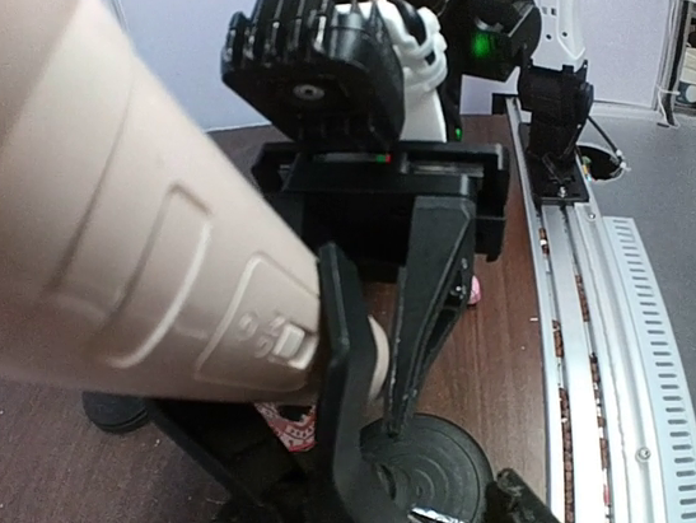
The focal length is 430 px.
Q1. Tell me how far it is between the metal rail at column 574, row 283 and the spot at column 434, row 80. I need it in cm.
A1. 32

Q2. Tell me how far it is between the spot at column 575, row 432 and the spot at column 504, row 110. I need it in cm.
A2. 58

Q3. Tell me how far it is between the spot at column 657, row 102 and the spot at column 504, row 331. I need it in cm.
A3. 57

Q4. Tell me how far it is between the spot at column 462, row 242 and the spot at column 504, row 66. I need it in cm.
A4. 14

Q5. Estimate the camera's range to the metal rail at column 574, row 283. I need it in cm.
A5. 37

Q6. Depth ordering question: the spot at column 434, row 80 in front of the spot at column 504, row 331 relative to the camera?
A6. yes

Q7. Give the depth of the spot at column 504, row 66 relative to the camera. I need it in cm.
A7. 21

